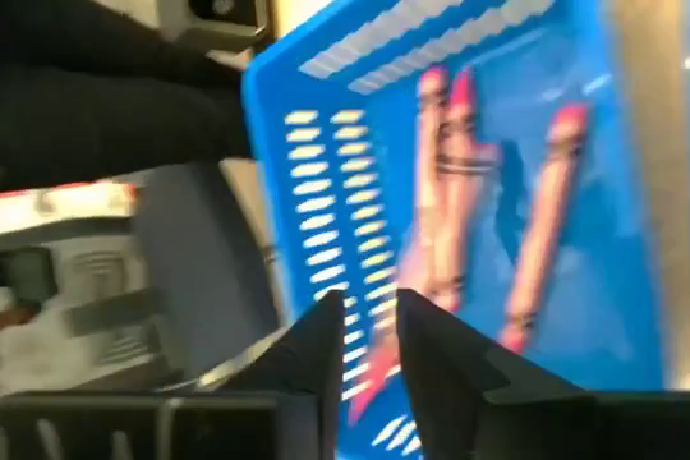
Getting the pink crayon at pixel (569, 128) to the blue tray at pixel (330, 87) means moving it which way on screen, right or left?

left

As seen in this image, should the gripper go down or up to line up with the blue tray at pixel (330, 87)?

up

